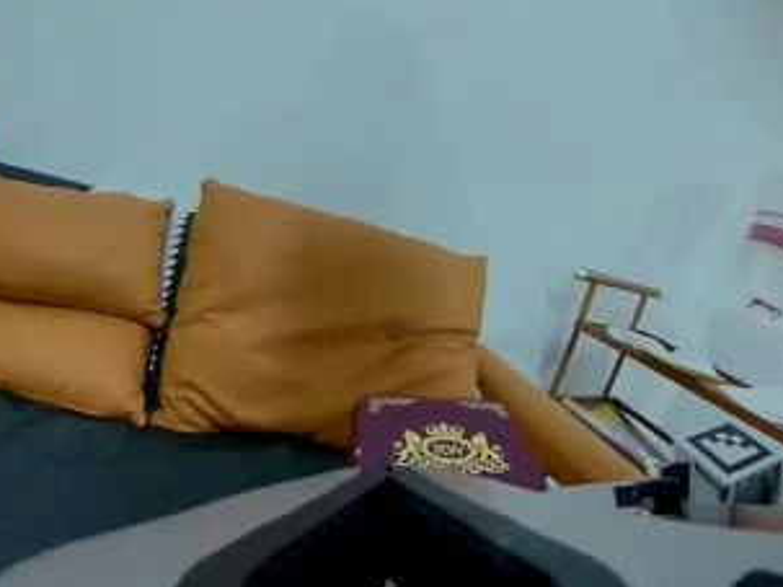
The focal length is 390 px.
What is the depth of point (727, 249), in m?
1.16
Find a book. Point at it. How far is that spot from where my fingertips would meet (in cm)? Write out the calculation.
Where the fingertips would meet: pixel (412, 452), depth ≈ 11.0 cm
Book: pixel (448, 446), depth ≈ 32.5 cm
Forward = object depth − fingertip depth = 32.5 − 11.0 = 21.5 cm
Right of the fingertips ≈ 4.7 cm
Down from the fingertips ≈ 9.9 cm
Total distance = √(forward² + right² + down²) = √(21.5² + 4.7² + 9.9²) = 24.1 cm
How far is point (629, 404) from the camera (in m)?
1.14
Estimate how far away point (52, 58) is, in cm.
51.9
